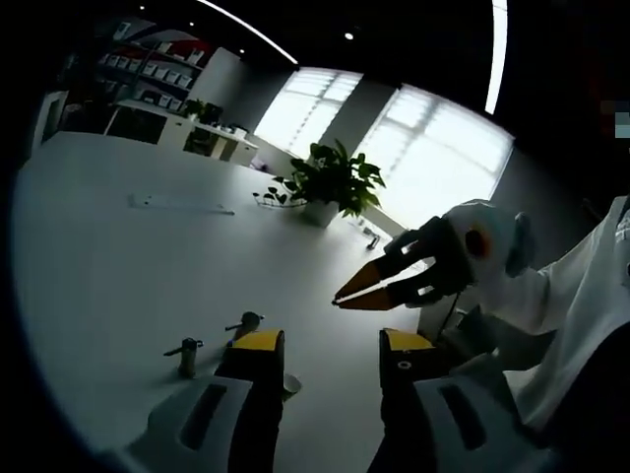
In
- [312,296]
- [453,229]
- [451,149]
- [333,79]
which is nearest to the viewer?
[453,229]

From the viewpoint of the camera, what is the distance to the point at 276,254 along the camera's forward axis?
47.5 cm

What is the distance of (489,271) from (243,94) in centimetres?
572.6

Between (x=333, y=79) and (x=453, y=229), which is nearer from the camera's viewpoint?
(x=453, y=229)

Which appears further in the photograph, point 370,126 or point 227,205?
point 370,126

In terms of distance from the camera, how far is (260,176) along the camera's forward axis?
3.636ft

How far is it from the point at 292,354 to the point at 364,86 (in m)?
3.379

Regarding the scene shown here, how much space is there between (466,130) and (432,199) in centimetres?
103.5

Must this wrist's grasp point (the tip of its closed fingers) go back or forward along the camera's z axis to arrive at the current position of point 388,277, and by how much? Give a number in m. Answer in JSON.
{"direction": "forward", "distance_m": 0.072}

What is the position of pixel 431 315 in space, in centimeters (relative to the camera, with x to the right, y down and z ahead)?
(120.4, 87.4, 210.5)

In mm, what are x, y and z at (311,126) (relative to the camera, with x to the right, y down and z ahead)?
(-271, -1854, 3028)

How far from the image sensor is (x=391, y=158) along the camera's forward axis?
236.9 centimetres

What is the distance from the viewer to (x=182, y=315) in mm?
202

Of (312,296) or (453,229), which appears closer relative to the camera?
(453,229)

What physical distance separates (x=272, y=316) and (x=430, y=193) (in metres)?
2.329

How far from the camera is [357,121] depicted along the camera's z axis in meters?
2.542

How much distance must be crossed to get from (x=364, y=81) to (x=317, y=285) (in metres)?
3.294

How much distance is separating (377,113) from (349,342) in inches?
112.92

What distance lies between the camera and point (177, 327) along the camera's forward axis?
0.603 ft

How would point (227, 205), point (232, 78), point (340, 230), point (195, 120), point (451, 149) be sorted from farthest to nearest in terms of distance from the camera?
1. point (232, 78)
2. point (195, 120)
3. point (451, 149)
4. point (340, 230)
5. point (227, 205)

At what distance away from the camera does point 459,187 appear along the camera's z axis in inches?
77.66

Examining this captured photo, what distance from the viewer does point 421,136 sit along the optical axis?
7.104 feet

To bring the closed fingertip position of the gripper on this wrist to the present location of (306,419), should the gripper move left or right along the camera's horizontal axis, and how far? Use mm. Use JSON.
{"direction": "left", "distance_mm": 28}

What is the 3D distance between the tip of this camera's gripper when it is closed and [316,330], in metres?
0.233

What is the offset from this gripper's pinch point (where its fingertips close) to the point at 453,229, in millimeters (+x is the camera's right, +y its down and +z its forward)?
(112, -69, 52)

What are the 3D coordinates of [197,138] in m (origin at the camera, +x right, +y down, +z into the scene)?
(-2.491, -1.945, 3.044)

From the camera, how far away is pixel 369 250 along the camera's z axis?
100.7 cm
